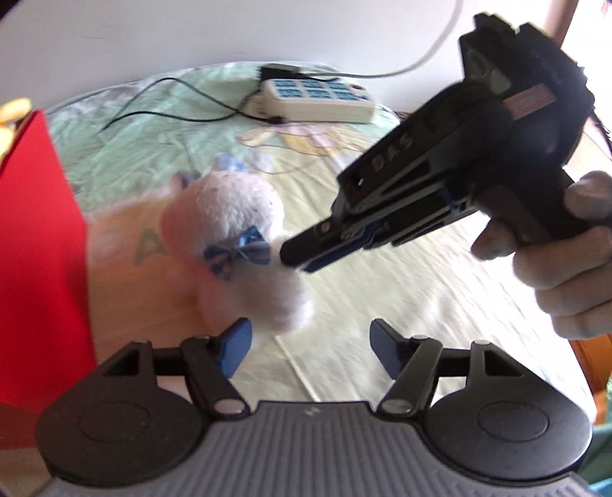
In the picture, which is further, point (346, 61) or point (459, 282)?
point (346, 61)

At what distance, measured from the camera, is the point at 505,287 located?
26.1 centimetres

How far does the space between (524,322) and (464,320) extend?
9.1cm

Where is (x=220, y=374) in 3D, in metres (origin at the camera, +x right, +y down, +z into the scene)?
(-0.027, 0.034, 0.073)

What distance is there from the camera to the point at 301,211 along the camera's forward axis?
27.4cm

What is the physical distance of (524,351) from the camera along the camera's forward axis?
0.723 ft

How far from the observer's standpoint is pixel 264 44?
0.483m

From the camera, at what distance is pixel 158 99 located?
0.377m

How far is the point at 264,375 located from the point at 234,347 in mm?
83

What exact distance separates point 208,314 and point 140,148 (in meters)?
0.262

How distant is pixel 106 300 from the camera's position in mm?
184

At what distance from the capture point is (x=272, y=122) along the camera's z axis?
369 mm

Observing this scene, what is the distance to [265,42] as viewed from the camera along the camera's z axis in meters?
0.479

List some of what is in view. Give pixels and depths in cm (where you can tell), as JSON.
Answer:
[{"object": "white plush rabbit", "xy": [244, 245]}, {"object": "bed sheet", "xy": [401, 275], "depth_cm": 24.7}]

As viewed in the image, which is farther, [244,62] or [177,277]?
[244,62]

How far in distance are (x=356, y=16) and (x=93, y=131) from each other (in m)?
0.595

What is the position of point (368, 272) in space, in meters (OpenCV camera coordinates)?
(0.046, 0.015, 0.244)

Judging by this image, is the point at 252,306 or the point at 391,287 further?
the point at 391,287
